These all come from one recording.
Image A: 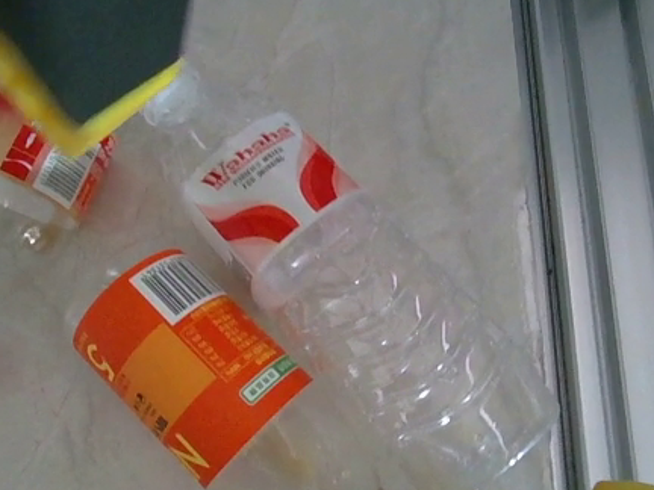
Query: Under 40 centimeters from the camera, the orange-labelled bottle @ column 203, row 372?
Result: Yes.
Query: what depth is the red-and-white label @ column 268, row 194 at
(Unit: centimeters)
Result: Around 22.0 centimeters.
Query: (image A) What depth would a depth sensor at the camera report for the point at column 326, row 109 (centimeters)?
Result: Around 30.6 centimeters.
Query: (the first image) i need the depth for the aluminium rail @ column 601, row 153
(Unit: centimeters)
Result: Around 28.7 centimeters.
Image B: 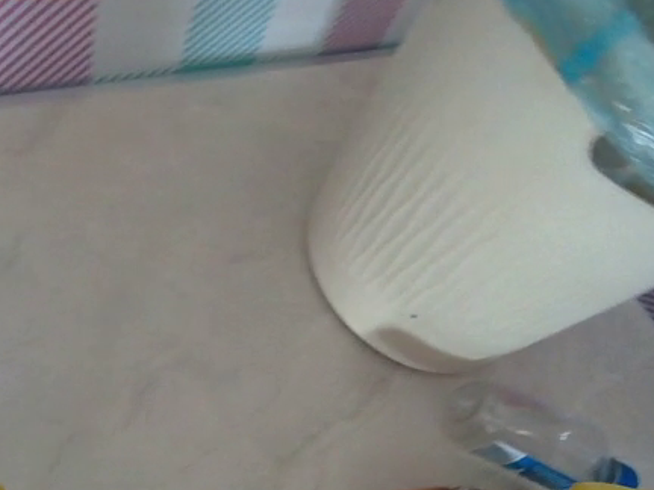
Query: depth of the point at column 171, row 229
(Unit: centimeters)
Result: Around 47.2 centimeters.
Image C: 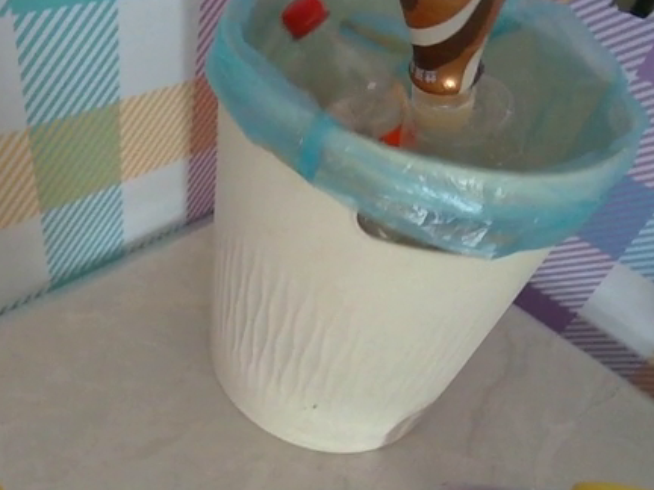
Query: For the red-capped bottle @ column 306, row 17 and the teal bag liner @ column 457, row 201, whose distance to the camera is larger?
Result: The red-capped bottle.
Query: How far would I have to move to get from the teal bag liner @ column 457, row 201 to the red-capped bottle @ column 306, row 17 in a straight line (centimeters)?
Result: Around 18.6 centimeters.
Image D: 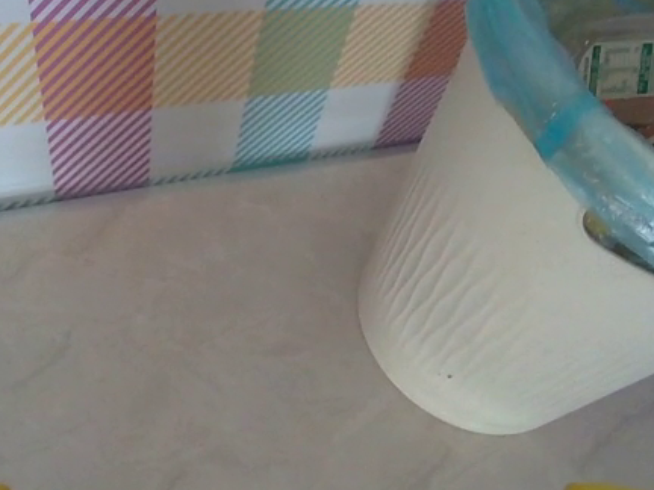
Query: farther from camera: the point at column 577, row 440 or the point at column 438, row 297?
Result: The point at column 577, row 440.
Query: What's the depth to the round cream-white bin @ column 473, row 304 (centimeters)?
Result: Around 38.6 centimeters.
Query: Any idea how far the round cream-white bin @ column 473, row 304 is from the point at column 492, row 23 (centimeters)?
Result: Around 16.7 centimeters.
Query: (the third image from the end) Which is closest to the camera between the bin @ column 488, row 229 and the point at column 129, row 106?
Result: The bin @ column 488, row 229.
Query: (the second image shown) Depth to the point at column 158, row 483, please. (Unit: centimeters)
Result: Around 37.1 centimeters.
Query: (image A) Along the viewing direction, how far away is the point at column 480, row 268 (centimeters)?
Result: Around 27.2 centimeters.
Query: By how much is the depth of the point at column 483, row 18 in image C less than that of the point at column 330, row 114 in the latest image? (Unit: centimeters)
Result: 33.8 centimeters.
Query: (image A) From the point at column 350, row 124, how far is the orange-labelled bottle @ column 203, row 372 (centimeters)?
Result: Around 15.4 centimeters.
